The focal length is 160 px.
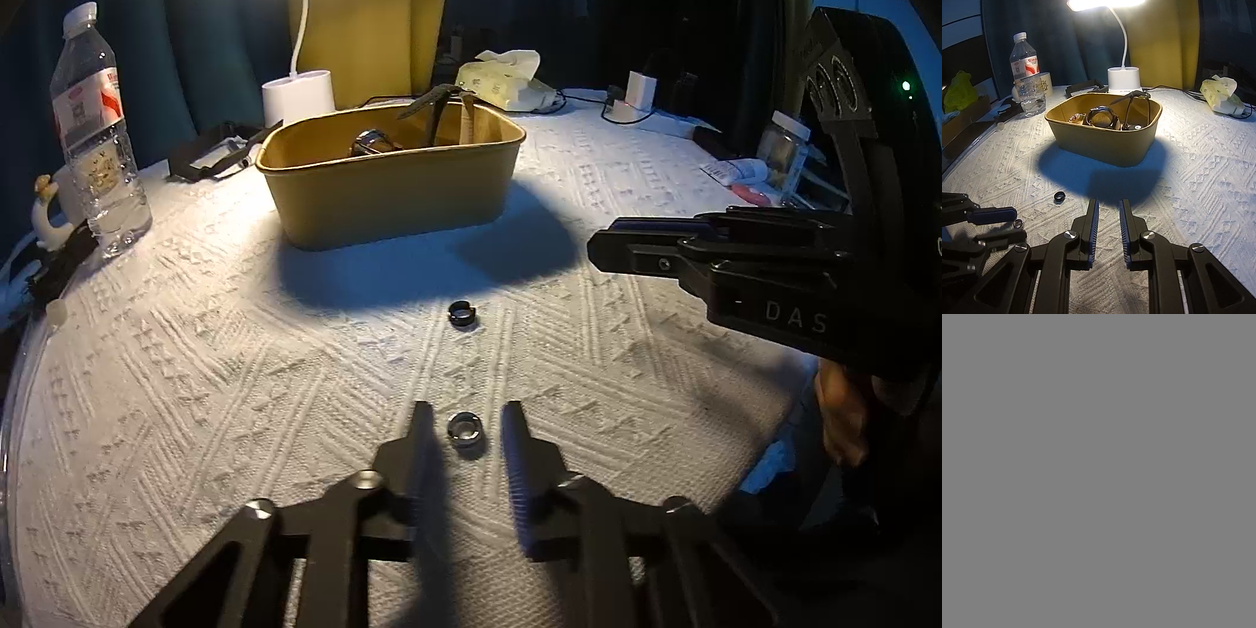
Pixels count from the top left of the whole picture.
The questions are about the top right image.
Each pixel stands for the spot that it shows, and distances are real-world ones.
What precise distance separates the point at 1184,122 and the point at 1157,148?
0.11 metres

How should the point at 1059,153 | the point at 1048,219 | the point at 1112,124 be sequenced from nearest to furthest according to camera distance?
the point at 1048,219 → the point at 1059,153 → the point at 1112,124

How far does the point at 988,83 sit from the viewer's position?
58.6 centimetres

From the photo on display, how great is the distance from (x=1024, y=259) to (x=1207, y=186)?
0.19 metres

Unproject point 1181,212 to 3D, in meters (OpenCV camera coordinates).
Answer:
(0.082, 0.056, 0.139)

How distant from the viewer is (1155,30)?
325 mm

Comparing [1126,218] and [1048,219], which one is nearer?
[1126,218]

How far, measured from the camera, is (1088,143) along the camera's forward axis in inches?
7.98

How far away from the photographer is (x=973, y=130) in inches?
14.62

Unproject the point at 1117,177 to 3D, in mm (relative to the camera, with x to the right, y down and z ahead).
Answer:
(21, 25, 190)

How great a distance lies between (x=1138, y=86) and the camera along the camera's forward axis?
1.410ft

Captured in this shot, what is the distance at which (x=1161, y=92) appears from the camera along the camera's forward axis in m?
0.42

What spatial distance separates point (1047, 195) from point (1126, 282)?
129 millimetres

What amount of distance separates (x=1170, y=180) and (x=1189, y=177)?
26 millimetres

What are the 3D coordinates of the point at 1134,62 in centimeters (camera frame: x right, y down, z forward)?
(10.8, -30.0, 43.7)

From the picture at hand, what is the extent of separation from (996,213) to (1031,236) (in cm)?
4.6

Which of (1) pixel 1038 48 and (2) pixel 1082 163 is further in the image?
(1) pixel 1038 48

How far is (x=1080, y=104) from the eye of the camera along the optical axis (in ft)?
0.97

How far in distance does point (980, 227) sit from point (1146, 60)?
550mm

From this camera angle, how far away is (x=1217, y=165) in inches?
6.91

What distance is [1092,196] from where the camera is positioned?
0.569 feet

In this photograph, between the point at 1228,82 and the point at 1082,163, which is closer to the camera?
the point at 1082,163

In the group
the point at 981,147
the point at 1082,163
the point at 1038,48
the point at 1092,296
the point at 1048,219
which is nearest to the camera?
the point at 1092,296
